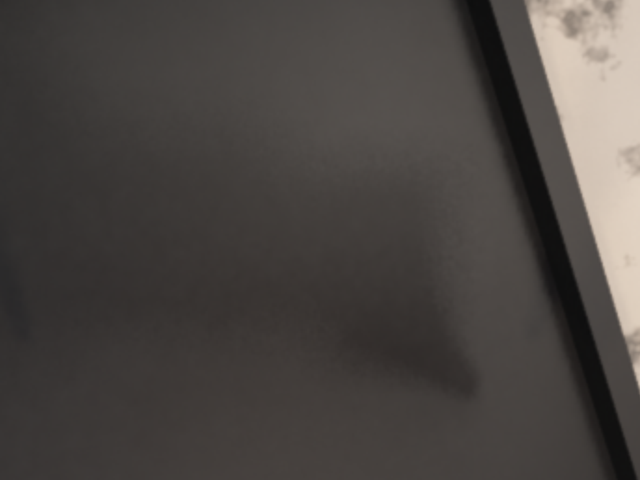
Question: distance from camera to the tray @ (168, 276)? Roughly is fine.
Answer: Around 8 in

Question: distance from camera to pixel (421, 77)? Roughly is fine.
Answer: Around 7 in

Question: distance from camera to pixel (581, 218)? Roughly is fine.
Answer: Around 7 in

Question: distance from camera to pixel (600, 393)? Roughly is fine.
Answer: Around 8 in

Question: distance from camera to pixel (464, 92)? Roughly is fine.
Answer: Around 7 in

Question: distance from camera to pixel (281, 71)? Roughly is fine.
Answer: Around 7 in

